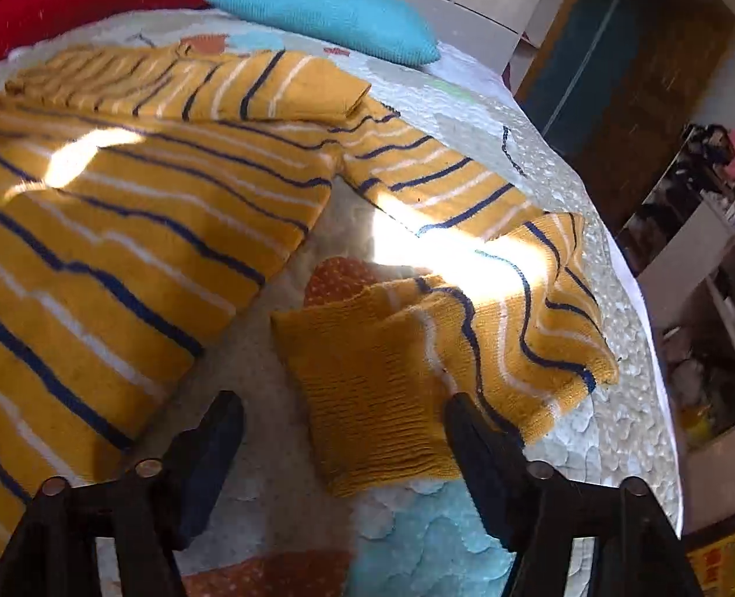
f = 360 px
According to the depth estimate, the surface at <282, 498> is 10.6cm from the camera.
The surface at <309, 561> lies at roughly 9.4cm from the camera.
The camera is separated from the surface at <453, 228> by 22.6cm.
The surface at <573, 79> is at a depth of 223.9cm.
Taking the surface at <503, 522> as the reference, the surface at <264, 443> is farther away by 5.2cm.
